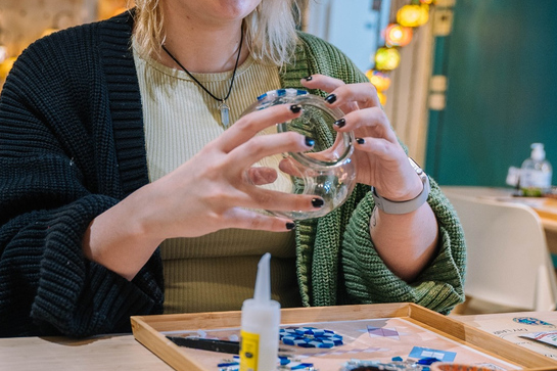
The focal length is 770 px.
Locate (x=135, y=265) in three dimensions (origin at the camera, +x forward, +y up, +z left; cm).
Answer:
(110, -12, 21)

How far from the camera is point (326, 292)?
4.45 feet

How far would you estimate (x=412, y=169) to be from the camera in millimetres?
1204

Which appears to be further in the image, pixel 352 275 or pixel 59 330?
pixel 352 275

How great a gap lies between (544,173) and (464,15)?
209 centimetres

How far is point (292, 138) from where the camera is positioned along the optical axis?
869 mm

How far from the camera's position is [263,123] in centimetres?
88

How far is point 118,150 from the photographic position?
4.26ft

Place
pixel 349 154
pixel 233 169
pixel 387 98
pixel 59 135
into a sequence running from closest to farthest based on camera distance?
1. pixel 233 169
2. pixel 349 154
3. pixel 59 135
4. pixel 387 98

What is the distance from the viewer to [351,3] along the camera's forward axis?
21.7ft

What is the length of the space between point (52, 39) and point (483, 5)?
4.44 metres

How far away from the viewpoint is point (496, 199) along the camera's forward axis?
3293 mm

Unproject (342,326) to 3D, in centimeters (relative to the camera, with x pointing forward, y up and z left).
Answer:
(114, -21, -10)

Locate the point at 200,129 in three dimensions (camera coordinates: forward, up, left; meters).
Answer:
(1.43, 0.11, 0.15)

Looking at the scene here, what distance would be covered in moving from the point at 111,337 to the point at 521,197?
9.07 feet

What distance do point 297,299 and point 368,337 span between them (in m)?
0.32

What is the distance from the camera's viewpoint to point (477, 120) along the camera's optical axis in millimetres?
5299

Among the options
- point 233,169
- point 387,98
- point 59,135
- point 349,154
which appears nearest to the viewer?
point 233,169

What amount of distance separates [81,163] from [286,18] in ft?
1.71

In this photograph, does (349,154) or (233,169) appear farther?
(349,154)

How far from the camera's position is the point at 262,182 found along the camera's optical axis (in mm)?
988

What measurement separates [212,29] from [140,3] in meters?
0.14

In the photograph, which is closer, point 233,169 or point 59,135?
point 233,169
